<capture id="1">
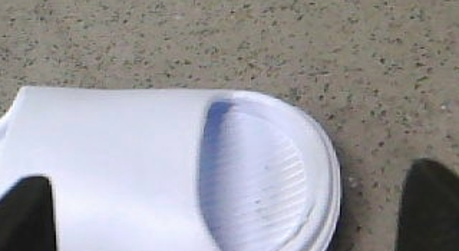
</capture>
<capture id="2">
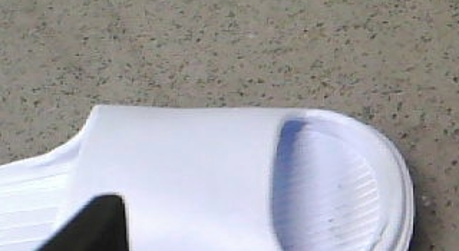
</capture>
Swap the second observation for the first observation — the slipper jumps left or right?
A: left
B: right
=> A: left
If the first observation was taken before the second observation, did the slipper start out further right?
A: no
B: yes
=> A: no
